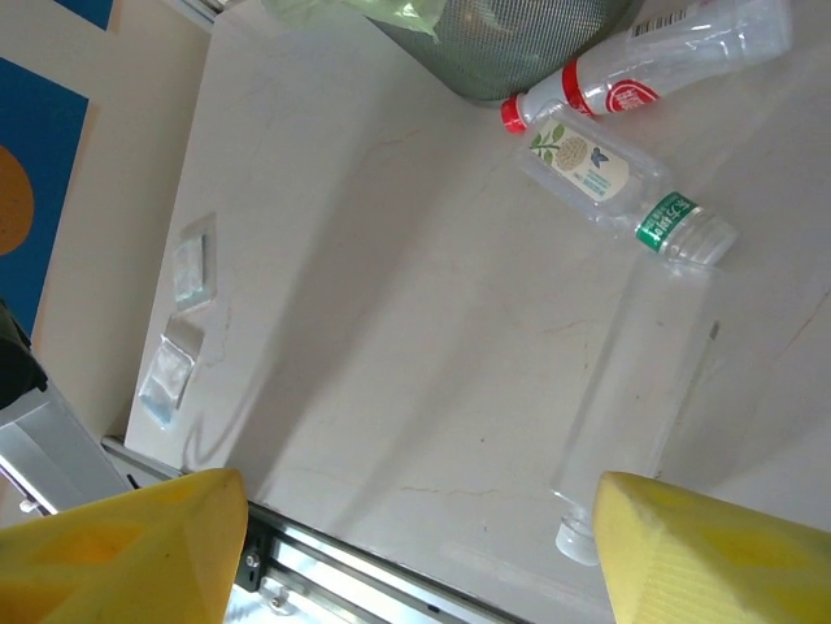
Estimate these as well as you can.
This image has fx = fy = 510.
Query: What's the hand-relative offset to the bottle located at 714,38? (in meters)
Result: 0.191 meters right, 0.083 meters up and 0.305 meters forward
